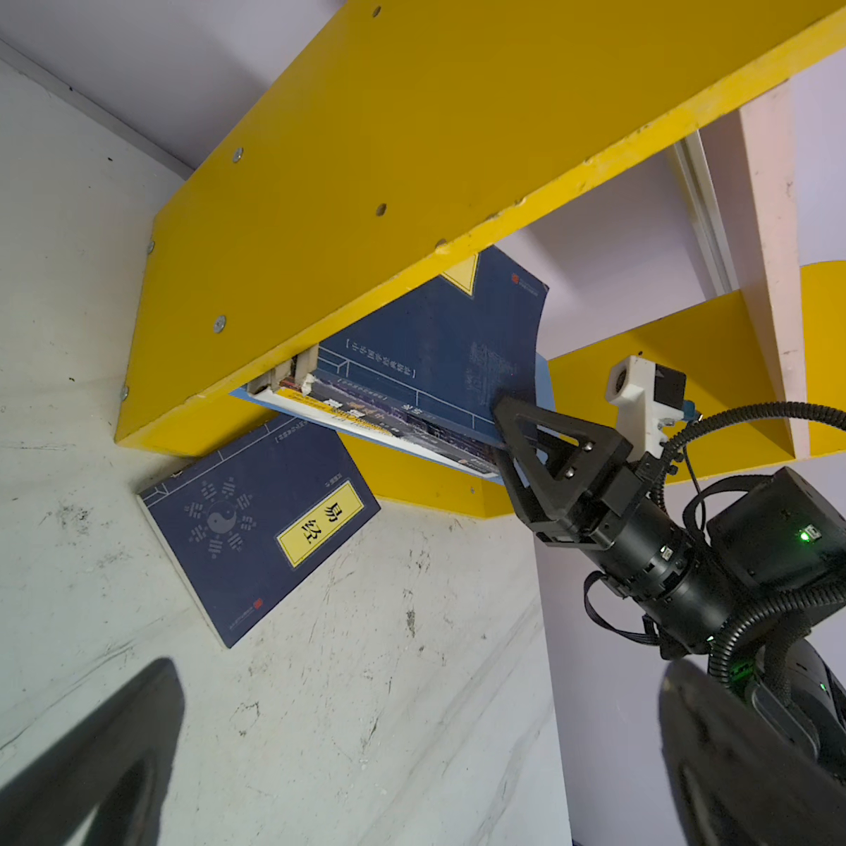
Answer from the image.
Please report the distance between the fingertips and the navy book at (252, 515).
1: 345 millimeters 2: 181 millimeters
1
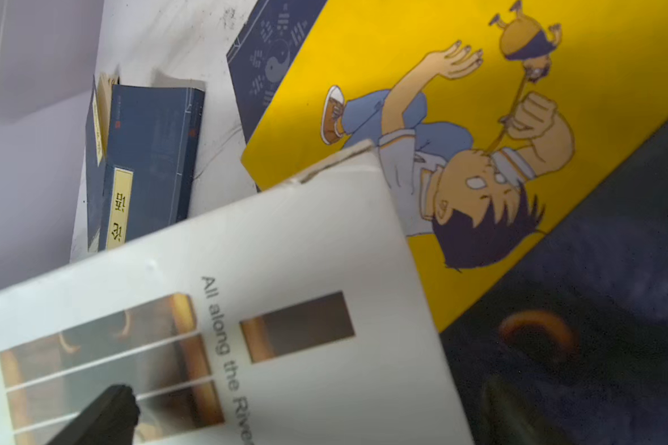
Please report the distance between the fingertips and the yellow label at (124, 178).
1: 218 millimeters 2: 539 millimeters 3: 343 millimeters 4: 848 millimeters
3
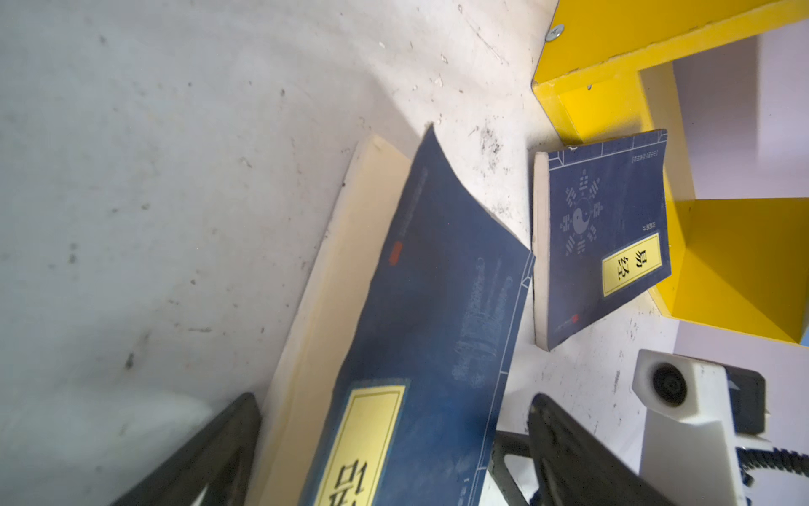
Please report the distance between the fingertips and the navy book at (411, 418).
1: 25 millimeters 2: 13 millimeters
1
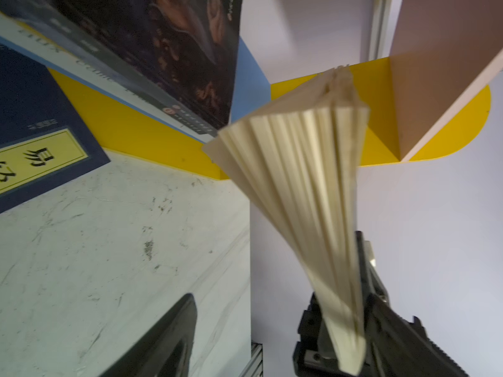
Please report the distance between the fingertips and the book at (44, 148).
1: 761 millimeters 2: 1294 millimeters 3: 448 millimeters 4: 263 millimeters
4
